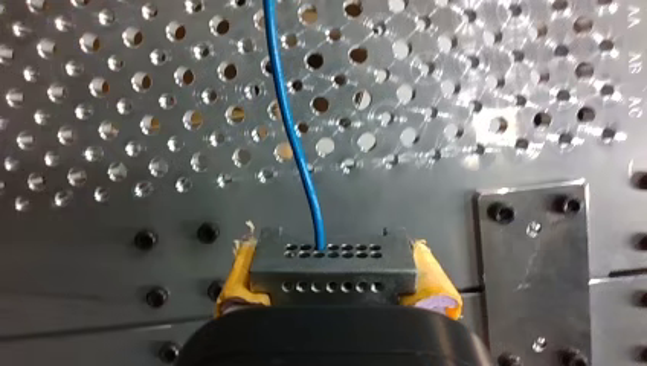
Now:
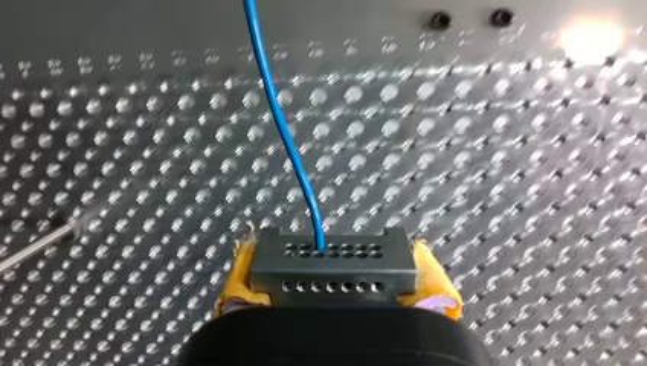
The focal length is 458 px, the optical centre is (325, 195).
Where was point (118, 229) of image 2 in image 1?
out of view
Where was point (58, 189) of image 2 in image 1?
out of view
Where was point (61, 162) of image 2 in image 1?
out of view
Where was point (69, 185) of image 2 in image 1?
out of view
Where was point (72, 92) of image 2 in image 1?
out of view
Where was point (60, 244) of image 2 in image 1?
out of view
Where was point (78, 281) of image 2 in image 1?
out of view
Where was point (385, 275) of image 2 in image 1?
moved
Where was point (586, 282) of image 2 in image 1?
out of view
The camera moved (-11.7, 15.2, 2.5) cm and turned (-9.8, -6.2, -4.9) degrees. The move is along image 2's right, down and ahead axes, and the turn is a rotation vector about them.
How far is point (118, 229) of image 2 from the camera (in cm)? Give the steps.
Match in image 1: out of view, so can't triangulate
Estimated depth ≈ 31.2 cm
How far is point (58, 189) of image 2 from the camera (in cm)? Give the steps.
Match in image 1: out of view, so can't triangulate
Estimated depth ≈ 30.7 cm
